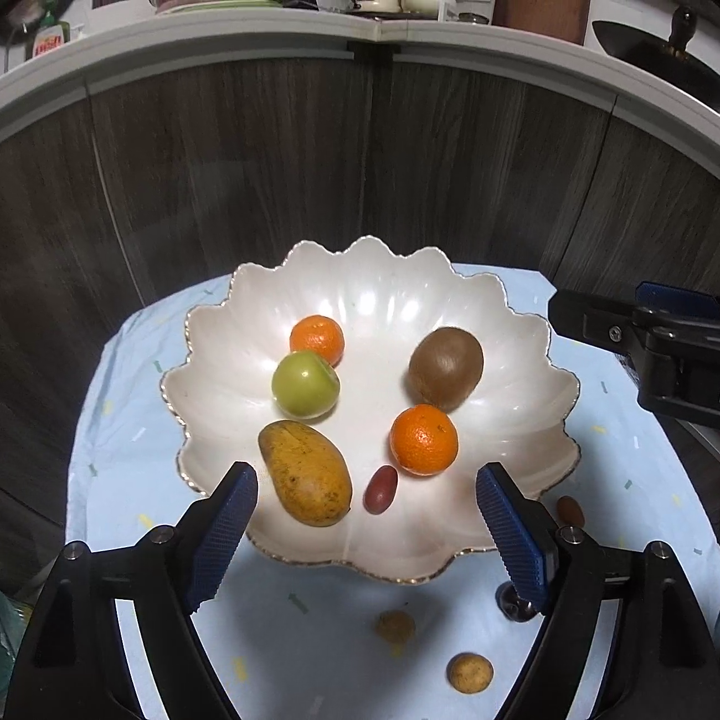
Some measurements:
[request] What does the larger orange at (424, 440) measure across? Measure in cm.
[reply] approximately 4 centimeters
[request] In terms of distance to the camera, which is greater: the scalloped white bowl at (514, 354) or the small reddish fruit at (570, 509)?
[reply] the scalloped white bowl
[request] How far away does the pale blue cloth at (115, 453) sit from the point where this was shot? Measure in cm.
[reply] approximately 21 centimeters
[request] Estimate how far from the lens the larger orange at (424, 440) is. Measure in cm.
[reply] approximately 20 centimeters
